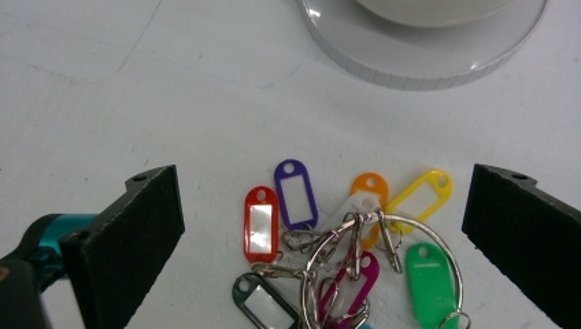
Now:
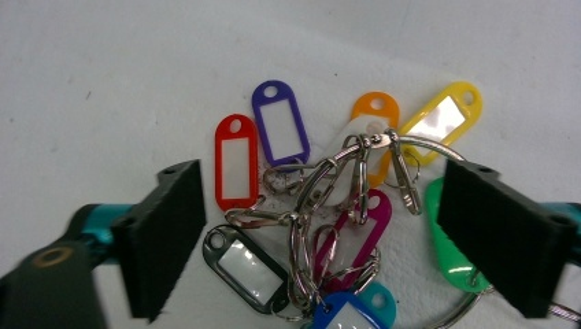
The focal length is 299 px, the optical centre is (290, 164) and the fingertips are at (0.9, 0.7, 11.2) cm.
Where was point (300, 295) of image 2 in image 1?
out of view
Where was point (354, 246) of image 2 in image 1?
[350, 295]
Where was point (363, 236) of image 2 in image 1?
[357, 289]
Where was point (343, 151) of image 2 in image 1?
[343, 224]
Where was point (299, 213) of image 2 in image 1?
[309, 271]
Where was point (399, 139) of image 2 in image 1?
[385, 217]
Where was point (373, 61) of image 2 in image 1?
[369, 147]
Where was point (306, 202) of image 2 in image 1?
[314, 261]
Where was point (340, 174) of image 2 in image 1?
[341, 240]
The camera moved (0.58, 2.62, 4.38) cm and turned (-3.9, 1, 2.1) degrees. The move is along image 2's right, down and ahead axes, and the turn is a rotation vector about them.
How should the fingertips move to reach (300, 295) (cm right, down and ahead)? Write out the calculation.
Match in image 1: out of view, so can't triangulate
Estimated depth ≈ 12.2 cm
Right of the camera = (x - centre x) × depth / focal length = (300 - 290) × 12.2 / 299 = 0.4 cm
Down from the camera = (y - centre y) × depth / focal length = (295 - 164) × 12.2 / 299 = 5.3 cm
Offset = (right, down, depth) - fingertips = (0.4, 5.3, 12.2) - (0.9, 0.7, 11.2) = (-0.5, 4.6, 1.0) cm
Is that point where the fingertips would close? no
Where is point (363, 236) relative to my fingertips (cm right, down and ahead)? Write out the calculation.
Match in image 1: (357, 289)
Lens distortion: small
With the camera's turn undone = (357, 289) rotated by (3.9, -1, -2.1) degrees = (354, 263)
Disparity in y = 263 - 236 = 27 px
Pixels from centre = 263 - 164 = 99 px
Depth = (focal length × move down - pixels from centre × move ahead) / disparity = (299 × 2.62 - 99 × 4.38) / 27 = (783.38 - 433.62) / 27 = 349.76 / 27 = 13.0 cm
Right of the camera = (x - centre x) × depth / focal length = (363 - 290) × 13.0 / 299 = 3.2 cm
Down from the camera = (y - centre y) × depth / focal length = (236 - 164) × 13.0 / 299 = 3.1 cm
Offset = (right, down, depth) - fingertips = (3.2, 3.1, 13.0) - (0.9, 0.7, 11.2) = (2.3, 2.4, 1.8) cm
Is that point where the fingertips would close? no
